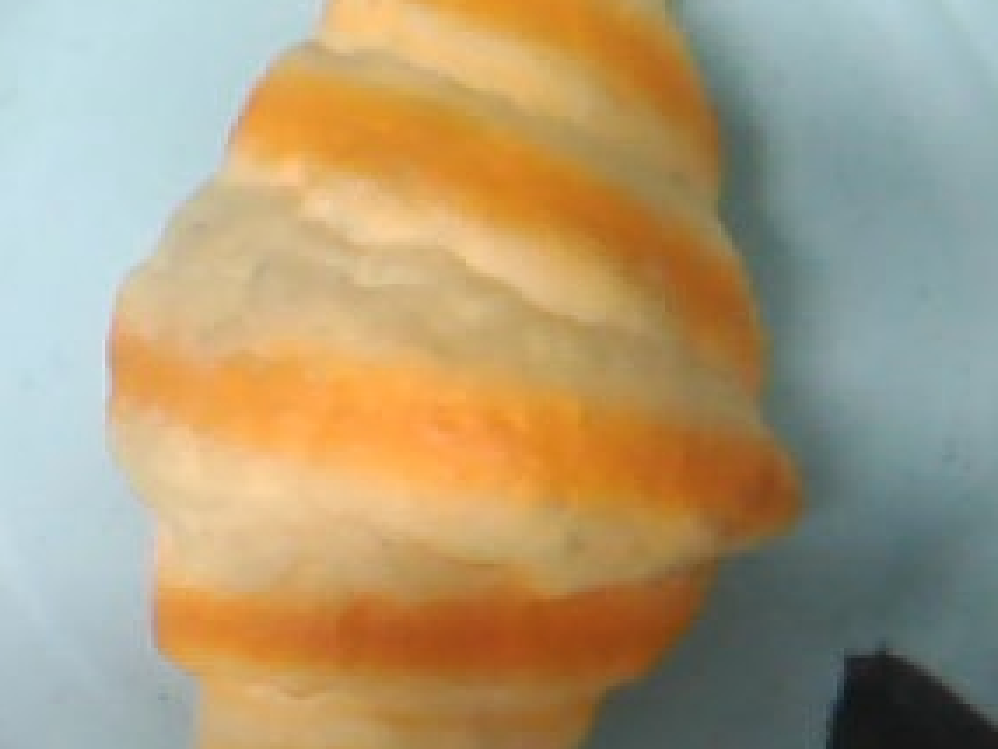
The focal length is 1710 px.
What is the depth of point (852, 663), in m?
0.114
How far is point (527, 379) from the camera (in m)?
0.183
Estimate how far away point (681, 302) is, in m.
0.193
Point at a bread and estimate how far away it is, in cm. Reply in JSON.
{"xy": [439, 435], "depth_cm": 18.1}
